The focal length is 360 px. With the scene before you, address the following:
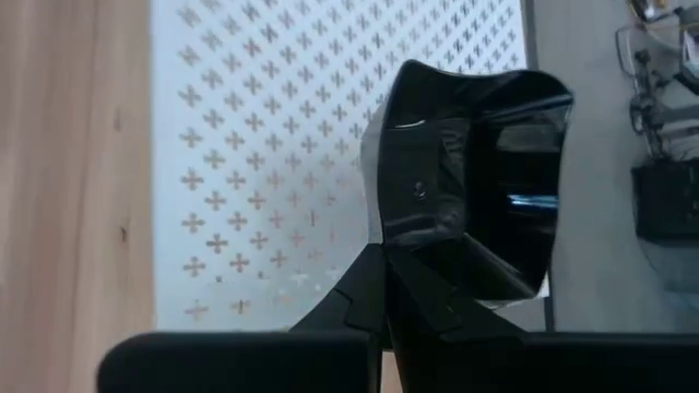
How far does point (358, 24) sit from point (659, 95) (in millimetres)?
3041

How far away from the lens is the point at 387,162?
0.409ft

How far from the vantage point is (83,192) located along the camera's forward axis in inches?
8.96

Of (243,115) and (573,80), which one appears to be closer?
(243,115)

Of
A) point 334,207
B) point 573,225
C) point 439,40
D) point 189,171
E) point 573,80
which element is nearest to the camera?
point 189,171

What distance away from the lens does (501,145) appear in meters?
0.135

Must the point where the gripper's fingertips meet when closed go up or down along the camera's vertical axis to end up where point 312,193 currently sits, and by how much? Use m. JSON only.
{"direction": "up", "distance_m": 0.021}

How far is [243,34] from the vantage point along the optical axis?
0.484 ft

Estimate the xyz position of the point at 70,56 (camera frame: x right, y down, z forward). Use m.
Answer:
(-0.183, -0.094, 0.231)

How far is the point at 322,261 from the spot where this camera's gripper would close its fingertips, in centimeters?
5.1

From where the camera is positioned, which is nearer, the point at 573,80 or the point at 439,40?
the point at 439,40

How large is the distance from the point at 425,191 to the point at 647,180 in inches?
104.46

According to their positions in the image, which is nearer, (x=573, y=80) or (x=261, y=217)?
(x=261, y=217)

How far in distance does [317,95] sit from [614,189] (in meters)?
2.486

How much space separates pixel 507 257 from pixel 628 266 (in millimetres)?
2529

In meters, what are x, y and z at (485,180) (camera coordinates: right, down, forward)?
(0.052, -0.007, 0.137)

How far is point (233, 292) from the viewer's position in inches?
5.34

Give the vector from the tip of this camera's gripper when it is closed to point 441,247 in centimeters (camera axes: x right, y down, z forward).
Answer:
(2.3, -0.1, 2.2)

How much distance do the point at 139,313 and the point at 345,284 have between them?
219 mm

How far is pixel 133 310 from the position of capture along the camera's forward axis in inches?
9.22

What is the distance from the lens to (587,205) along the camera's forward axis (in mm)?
1940

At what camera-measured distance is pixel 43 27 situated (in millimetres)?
226

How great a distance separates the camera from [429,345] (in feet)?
0.207

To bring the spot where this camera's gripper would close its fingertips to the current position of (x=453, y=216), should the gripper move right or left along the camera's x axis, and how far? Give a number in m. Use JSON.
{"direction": "right", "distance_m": 0.028}

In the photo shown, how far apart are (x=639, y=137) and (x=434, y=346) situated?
292.7cm

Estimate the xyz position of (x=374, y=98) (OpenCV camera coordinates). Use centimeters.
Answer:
(1.2, -4.9, 17.5)

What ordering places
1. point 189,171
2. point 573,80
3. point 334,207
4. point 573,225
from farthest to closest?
point 573,80 → point 573,225 → point 334,207 → point 189,171
